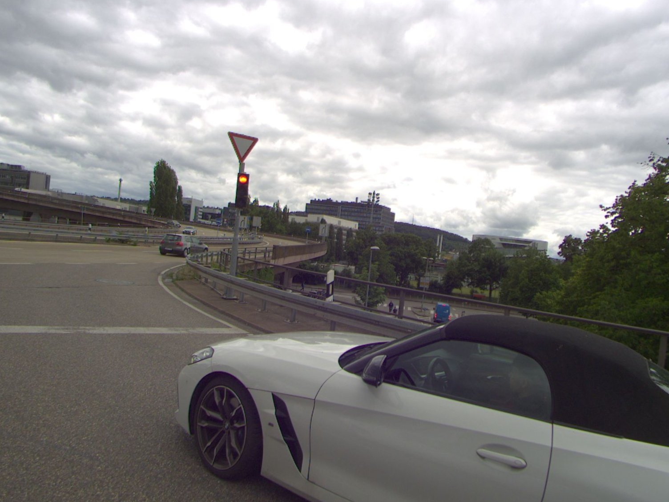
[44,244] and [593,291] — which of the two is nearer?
[593,291]

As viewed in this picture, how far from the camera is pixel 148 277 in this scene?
1623cm

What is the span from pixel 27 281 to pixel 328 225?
49.7 m

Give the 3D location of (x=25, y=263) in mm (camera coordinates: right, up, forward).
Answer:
(-10556, -434, 15641)

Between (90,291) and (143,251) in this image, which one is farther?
(143,251)

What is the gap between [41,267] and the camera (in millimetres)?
14894

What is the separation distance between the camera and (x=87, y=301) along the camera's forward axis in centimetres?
936

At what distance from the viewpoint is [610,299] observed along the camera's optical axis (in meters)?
16.0

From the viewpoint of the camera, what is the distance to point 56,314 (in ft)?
25.1

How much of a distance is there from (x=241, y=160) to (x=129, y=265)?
1117 cm

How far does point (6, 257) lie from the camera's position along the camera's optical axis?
55.4ft

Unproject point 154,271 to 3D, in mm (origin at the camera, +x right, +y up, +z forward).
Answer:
(-7589, -850, 18975)

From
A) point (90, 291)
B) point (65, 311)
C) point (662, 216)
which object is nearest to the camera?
point (65, 311)

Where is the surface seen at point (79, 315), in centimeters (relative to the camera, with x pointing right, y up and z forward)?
(-442, -109, 786)

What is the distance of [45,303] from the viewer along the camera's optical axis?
8.59m

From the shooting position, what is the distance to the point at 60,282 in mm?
11963

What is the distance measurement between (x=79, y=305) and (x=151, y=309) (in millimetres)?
1290

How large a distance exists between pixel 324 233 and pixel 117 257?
3794cm

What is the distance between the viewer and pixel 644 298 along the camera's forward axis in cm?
1444

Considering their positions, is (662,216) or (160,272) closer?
(662,216)

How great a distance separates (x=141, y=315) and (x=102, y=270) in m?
9.34

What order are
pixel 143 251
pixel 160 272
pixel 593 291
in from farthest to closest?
pixel 143 251
pixel 593 291
pixel 160 272

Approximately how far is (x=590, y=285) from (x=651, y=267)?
8868 millimetres
